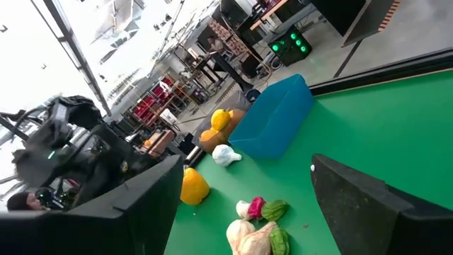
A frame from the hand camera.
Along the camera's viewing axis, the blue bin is 0.42 m out.
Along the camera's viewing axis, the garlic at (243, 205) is 0.37 m out.
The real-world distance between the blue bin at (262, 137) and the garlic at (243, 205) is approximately 0.13 m.
